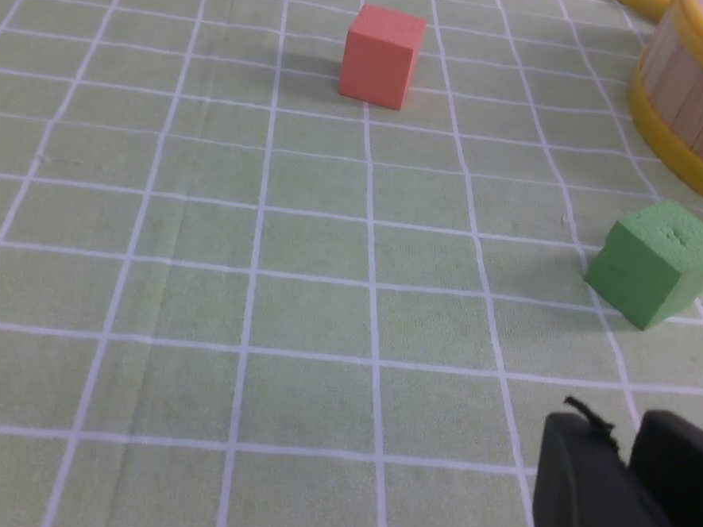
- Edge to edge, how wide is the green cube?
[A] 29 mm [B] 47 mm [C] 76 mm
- [B] 47 mm
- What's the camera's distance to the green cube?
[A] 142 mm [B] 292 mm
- [B] 292 mm
